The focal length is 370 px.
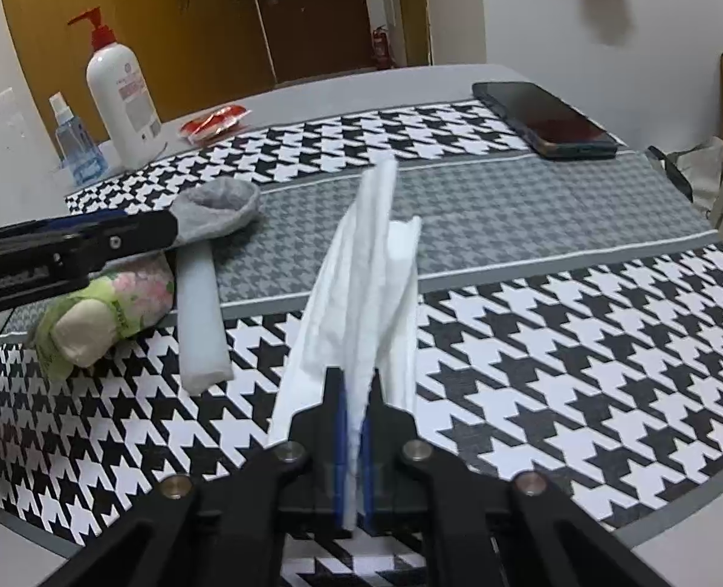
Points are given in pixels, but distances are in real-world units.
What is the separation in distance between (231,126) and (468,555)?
16.65 inches

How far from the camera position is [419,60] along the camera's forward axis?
7.581ft

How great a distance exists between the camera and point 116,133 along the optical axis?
30.1 cm

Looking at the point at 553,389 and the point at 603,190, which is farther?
the point at 603,190

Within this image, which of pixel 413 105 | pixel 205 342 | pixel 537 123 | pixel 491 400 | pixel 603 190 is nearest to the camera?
pixel 491 400

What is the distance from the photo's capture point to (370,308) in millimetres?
109

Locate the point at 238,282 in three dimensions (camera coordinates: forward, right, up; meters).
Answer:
(0.187, -0.064, 0.006)

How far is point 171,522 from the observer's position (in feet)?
0.17

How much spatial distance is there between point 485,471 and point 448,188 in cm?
16.7

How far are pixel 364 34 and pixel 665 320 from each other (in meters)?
3.89

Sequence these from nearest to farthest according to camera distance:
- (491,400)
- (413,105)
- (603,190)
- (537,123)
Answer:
1. (491,400)
2. (603,190)
3. (537,123)
4. (413,105)

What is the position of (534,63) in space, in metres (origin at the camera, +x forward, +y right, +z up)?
(1.027, 0.623, 0.809)

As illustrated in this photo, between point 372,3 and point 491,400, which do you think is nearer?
point 491,400

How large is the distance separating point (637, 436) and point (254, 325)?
16.8 cm

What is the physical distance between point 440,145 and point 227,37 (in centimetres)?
262.1

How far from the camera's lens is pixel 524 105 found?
0.915 ft

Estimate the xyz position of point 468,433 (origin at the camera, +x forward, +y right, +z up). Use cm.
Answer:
(11.8, 3.7, -4.8)

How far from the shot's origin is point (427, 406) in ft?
0.42

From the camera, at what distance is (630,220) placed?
0.18 m

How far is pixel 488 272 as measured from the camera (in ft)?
0.55

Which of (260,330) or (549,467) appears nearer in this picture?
(549,467)

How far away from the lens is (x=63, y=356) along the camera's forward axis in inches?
5.12

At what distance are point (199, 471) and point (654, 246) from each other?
0.25 m
